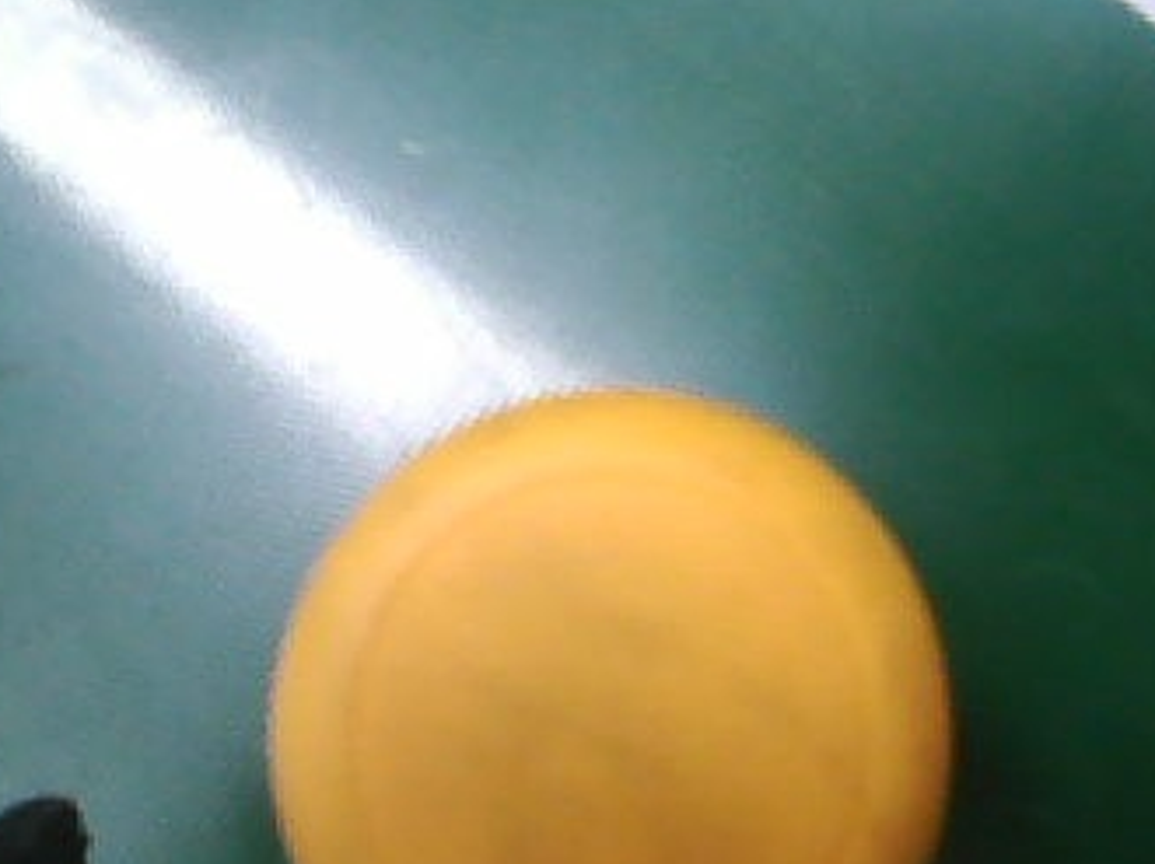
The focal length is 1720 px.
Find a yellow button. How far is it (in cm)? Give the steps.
Location: (610, 694)
Edges: (274, 741), (950, 741)
Size in pixels = 950 - 274 = 676 px
True size: about 4.5 cm
Distance = focal length * true size / size in pixels = 1720 * 4.5 / 676 = 11.4 cm
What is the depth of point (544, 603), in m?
0.112
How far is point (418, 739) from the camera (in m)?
0.111
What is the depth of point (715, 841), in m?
0.110
